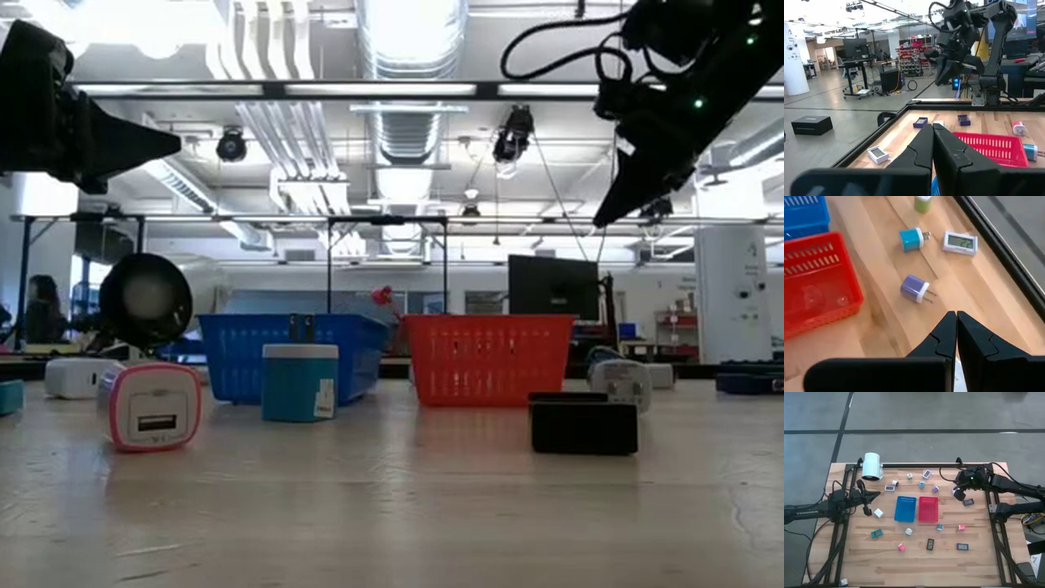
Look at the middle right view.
Per the end effector's camera, does it need to go up or down to point at the blue cube at 911,239? up
How far left or right should I steer the arm to line up with the blue cube at 911,239 in cm? Roughly is fine. Spell it out. left by six centimetres
What's the remaining forward stroke to the purple cube at 913,289 in cm? Roughly is fine. Spell it out. fifteen centimetres
How far does the purple cube at 913,289 sit to either side of the jaws in cm? Roughly is fine. Spell it out. left by five centimetres
Estimate depth: the blue cube at 911,239. [cm] Roughly is fine. Spell it out. thirty centimetres
